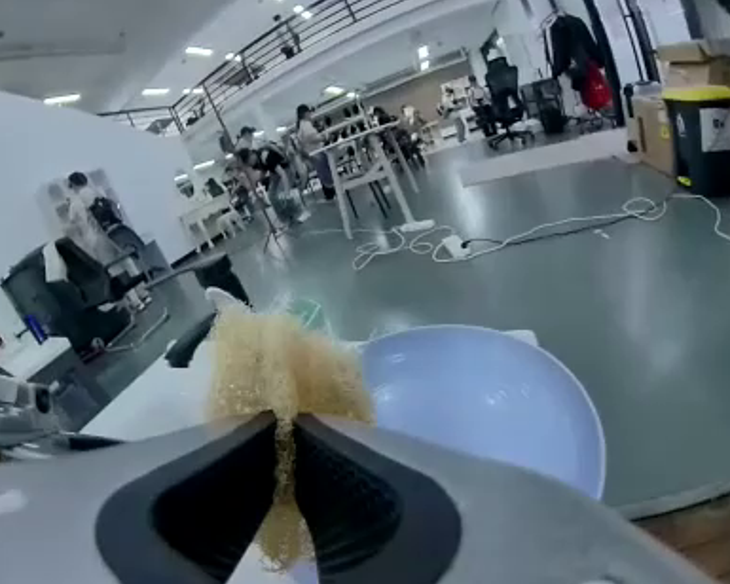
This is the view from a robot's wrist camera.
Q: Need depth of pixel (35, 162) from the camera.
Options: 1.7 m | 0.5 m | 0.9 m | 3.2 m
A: 1.7 m
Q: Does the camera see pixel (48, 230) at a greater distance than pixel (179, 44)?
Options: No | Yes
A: No
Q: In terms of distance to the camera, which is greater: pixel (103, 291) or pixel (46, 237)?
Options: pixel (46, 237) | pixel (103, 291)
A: pixel (46, 237)
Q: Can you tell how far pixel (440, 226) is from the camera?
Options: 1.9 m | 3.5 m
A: 1.9 m
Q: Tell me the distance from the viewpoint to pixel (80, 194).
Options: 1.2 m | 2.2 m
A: 2.2 m
